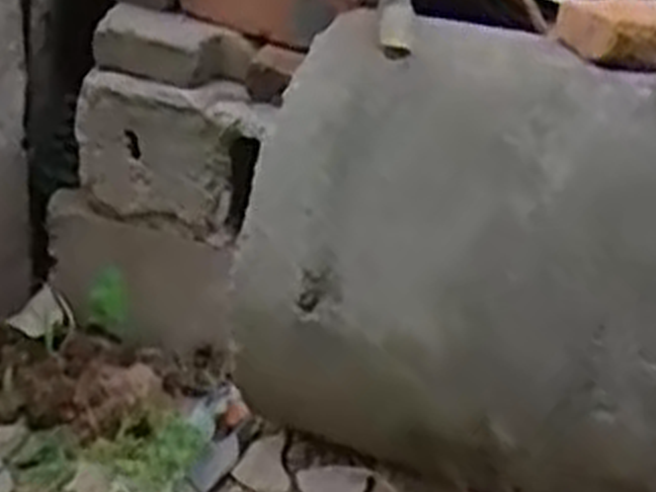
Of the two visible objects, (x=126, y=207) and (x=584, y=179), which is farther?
(x=126, y=207)

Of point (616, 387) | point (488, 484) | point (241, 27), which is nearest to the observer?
point (616, 387)

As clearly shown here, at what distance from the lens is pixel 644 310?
3.510 feet

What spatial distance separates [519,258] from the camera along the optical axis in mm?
1103

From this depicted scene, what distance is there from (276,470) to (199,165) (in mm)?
393

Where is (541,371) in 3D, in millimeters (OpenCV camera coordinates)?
(198, 118, 1111)

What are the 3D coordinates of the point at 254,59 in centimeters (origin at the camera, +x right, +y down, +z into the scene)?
(-9.2, -22.9, 144.5)

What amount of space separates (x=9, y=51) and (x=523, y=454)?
2.739 feet

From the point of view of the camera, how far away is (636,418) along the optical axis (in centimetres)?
109.7

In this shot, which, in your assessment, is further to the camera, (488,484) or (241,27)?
(241,27)

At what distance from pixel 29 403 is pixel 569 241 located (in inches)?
27.29

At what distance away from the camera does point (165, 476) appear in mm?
1376

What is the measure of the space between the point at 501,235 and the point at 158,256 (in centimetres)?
60.1

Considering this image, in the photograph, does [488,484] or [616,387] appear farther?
[488,484]

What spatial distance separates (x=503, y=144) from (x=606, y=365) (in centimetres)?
23.2

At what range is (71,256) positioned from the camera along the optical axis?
1603mm

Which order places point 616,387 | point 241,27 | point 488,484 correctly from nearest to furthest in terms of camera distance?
1. point 616,387
2. point 488,484
3. point 241,27

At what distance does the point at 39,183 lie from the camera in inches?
63.94

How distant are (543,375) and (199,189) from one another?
0.566m

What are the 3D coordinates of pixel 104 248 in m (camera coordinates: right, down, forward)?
(-0.306, 0.002, 1.580)

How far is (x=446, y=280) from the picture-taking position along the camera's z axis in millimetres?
1128

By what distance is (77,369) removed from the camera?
1.584m

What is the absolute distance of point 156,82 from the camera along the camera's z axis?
4.821 ft
